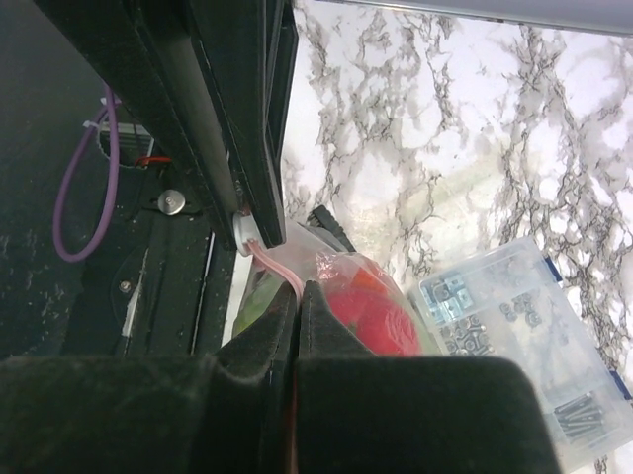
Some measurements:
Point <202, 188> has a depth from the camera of 0.112 meters.
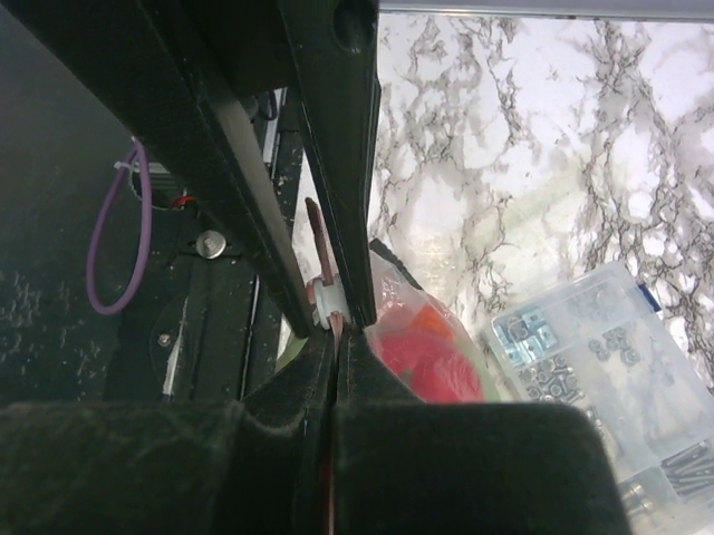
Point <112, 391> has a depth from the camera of 0.395 meters.
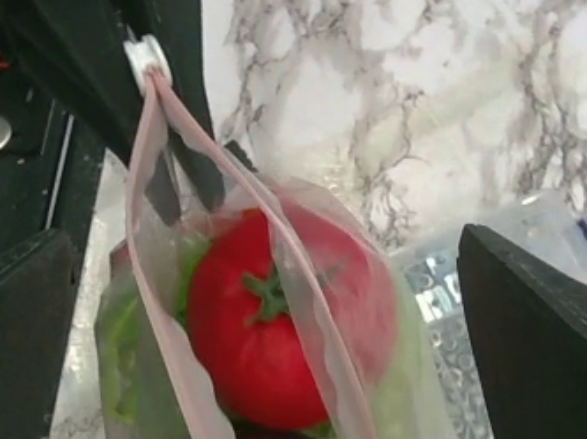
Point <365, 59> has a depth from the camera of 0.513 meters.
